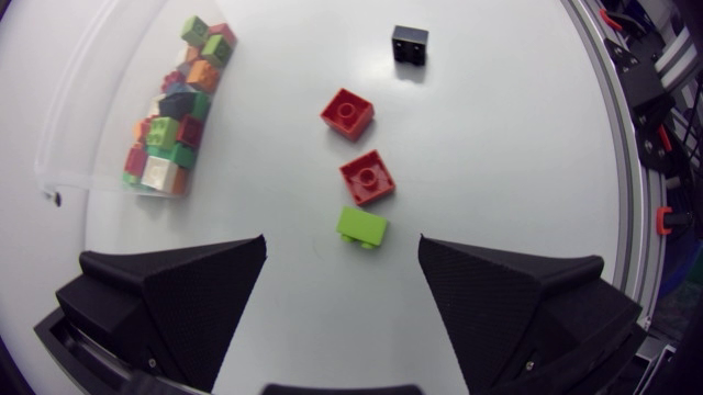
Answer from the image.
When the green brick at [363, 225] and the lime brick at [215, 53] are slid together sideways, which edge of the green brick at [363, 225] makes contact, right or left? Left
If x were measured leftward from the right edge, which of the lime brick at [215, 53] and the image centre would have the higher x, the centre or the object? The object
